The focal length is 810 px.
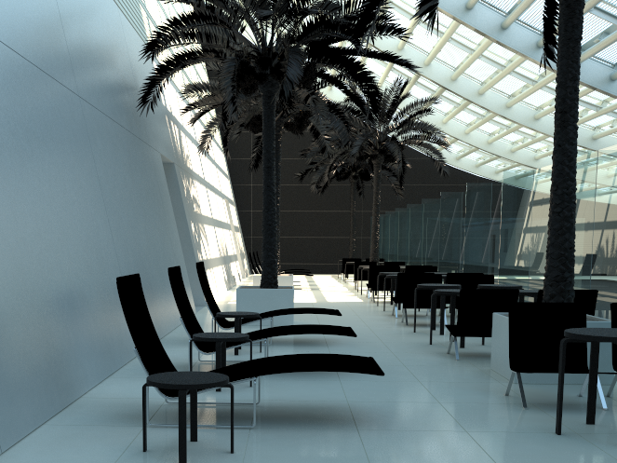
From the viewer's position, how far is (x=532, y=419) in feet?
21.7

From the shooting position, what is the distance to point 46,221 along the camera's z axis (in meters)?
7.47

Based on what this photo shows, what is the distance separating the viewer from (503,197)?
14090 millimetres

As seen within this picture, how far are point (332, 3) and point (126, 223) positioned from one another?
15.4ft

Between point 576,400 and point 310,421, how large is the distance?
2.69 metres

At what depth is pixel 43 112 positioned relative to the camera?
27.3 feet

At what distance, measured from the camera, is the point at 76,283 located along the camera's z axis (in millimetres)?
7999

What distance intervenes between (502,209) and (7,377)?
33.3ft

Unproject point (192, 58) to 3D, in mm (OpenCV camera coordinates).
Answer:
(-2007, -2923, 14341)

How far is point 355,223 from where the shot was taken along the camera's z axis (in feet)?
119

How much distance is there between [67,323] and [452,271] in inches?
536

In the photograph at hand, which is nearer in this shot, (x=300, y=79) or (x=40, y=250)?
(x=40, y=250)

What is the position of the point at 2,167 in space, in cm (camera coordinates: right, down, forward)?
(-251, -53, 663)

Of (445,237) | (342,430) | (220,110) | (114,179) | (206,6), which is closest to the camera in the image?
(342,430)

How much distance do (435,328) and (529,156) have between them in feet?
68.1

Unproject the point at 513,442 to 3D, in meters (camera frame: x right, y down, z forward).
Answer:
(1.47, 1.51, 5.81)

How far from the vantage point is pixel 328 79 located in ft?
50.7

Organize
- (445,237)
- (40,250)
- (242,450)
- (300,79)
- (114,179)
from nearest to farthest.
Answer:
(242,450)
(40,250)
(114,179)
(300,79)
(445,237)

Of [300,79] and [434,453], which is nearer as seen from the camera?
[434,453]

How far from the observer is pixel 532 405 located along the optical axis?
7196 mm

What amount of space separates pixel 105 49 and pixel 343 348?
5986 mm

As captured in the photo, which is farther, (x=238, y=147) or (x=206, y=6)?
(x=238, y=147)

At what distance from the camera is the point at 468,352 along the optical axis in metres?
10.8
